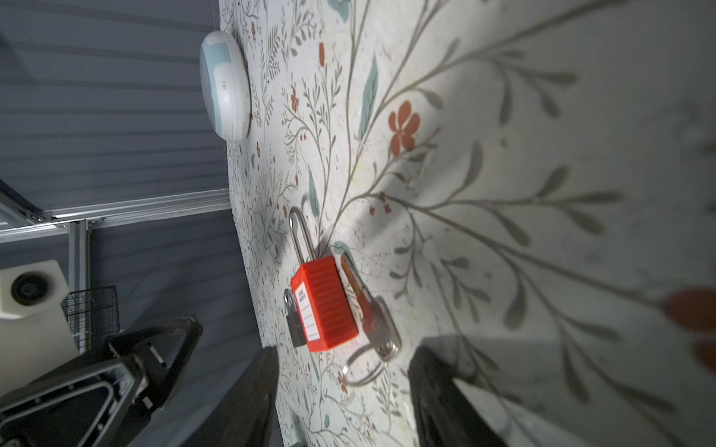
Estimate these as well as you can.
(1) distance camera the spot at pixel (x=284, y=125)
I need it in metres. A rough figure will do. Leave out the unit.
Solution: 0.19
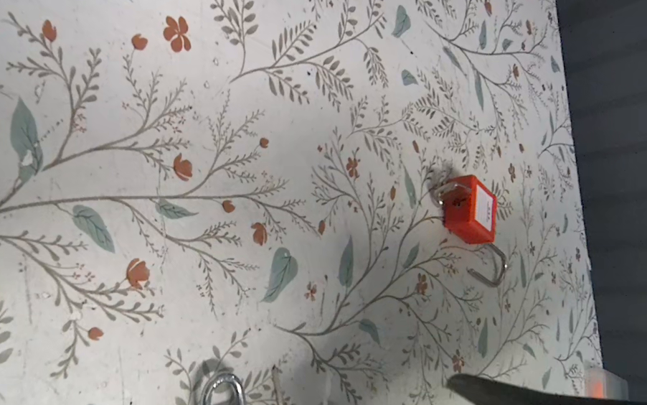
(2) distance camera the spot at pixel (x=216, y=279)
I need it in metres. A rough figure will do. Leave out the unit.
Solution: 0.23
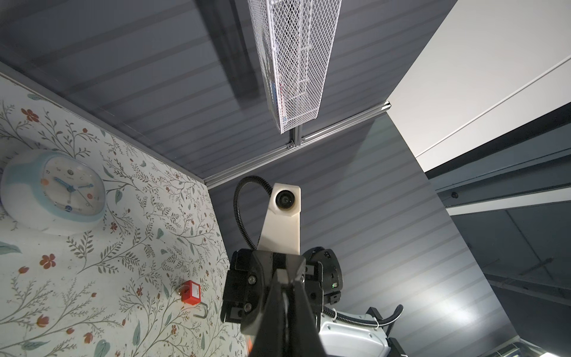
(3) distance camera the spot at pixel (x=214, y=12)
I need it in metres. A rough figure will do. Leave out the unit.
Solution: 0.35
